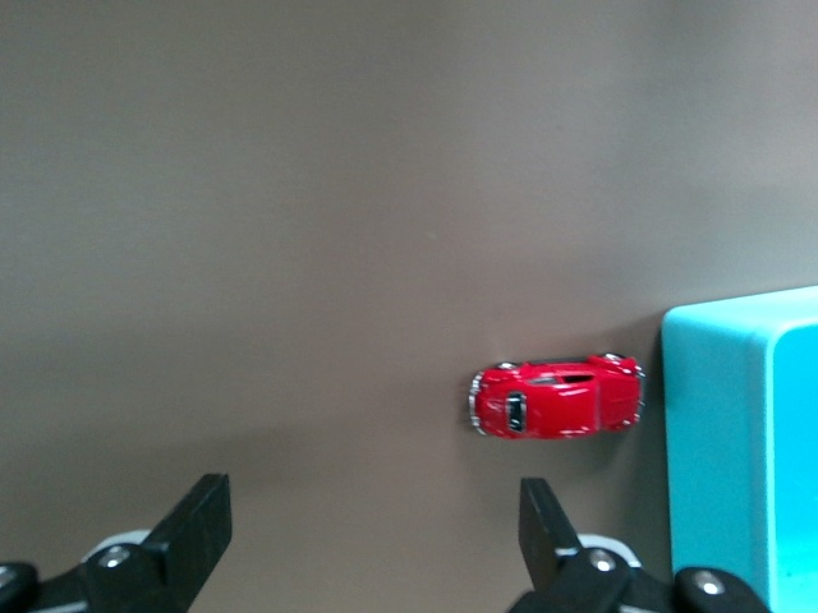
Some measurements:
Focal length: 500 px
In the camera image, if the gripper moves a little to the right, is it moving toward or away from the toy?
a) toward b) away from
a
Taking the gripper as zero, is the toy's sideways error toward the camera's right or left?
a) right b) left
a
